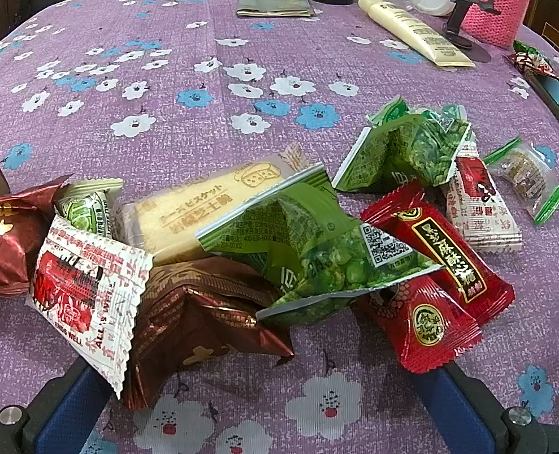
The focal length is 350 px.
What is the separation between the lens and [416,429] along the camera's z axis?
0.094 meters

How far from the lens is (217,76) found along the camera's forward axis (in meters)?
0.218

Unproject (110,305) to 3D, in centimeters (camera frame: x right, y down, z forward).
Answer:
(-4.4, 2.0, 8.1)

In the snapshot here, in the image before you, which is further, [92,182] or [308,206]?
[92,182]

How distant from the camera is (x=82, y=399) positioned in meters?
0.077

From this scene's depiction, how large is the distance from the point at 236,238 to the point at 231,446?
6.5 centimetres

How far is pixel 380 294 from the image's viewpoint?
0.105 m

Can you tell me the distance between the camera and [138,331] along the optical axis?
0.081 meters

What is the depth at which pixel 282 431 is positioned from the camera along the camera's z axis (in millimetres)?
94

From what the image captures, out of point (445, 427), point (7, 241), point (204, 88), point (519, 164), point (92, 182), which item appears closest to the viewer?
point (445, 427)

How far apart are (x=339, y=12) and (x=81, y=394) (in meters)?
0.408

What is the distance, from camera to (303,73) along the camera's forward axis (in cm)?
22.4

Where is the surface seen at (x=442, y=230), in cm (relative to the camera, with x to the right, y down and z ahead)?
(6.4, 0.1, 12.5)

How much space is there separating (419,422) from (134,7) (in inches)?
19.81

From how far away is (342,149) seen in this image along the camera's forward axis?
0.575 ft

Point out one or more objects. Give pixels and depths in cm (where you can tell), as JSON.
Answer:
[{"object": "red candy packet", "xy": [446, 258]}, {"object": "red-and-white packet", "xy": [85, 297], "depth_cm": 8.5}, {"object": "long yellow biscuit pack", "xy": [192, 212], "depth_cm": 13.3}, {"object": "green pea bag", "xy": [316, 252], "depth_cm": 8.8}]

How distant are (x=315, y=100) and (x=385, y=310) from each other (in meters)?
0.144

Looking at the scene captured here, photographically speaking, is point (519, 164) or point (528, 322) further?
point (519, 164)
